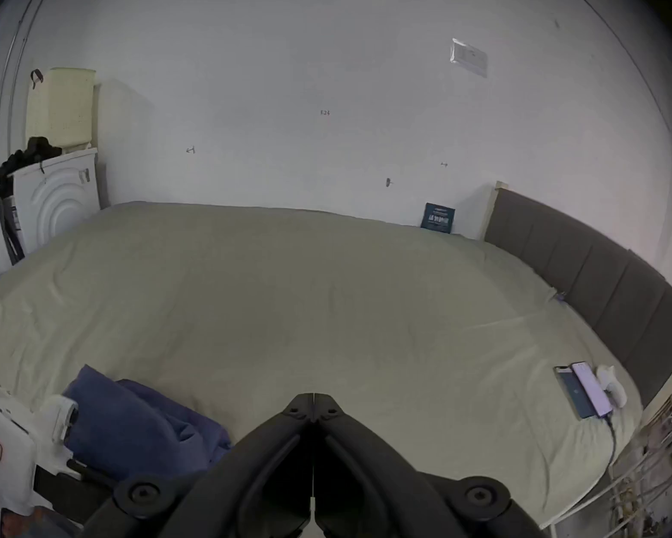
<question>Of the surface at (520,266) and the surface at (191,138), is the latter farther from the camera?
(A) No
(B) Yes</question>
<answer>B</answer>
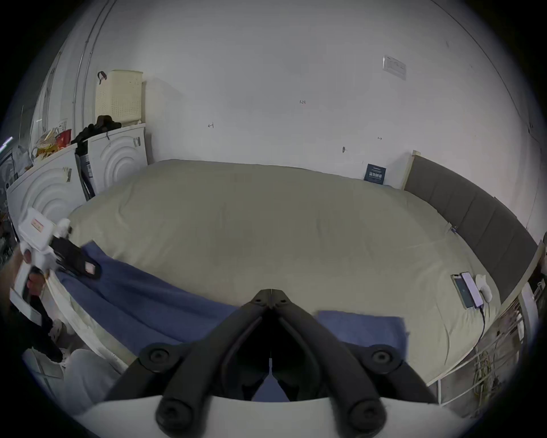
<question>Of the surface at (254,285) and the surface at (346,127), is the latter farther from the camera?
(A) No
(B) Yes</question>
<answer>B</answer>
